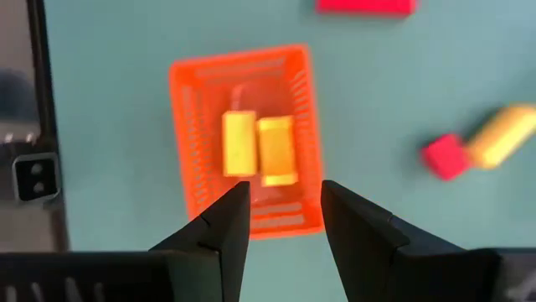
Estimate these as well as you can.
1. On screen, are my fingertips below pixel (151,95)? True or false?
True.
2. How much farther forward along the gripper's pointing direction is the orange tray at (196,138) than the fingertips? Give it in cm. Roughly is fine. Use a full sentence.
The forward offset of the orange tray at (196,138) from the gripper's fingertips along the approach axis is 14 centimetres.
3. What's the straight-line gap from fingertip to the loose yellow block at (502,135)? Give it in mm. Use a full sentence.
The distance from the fingertips to the loose yellow block at (502,135) is 243 millimetres.
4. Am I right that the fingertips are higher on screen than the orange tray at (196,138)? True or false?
False.
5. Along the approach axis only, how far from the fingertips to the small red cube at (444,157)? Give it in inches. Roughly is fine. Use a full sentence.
Looking down the gripper's axis, the fingertips are behind the small red cube at (444,157) by 5 inches.
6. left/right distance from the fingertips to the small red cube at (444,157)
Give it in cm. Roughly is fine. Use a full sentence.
The lateral shift required before the jaws line up with the small red cube at (444,157) is 15 centimetres right.
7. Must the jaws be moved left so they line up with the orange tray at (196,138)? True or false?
true
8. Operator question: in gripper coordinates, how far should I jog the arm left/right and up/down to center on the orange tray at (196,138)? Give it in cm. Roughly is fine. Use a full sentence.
The in-plane displacement from the gripper axis to the orange tray at (196,138) amounts to 7 centimetres left and 2 centimetres down.
